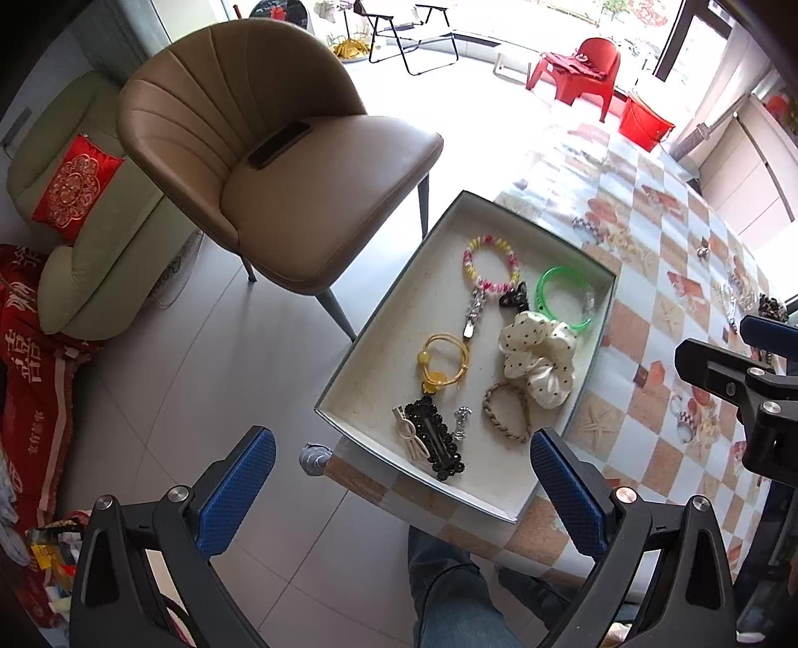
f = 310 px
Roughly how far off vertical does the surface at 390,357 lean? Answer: 88 deg
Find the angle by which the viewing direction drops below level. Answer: 71 deg
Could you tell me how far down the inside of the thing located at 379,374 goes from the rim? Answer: 22 mm
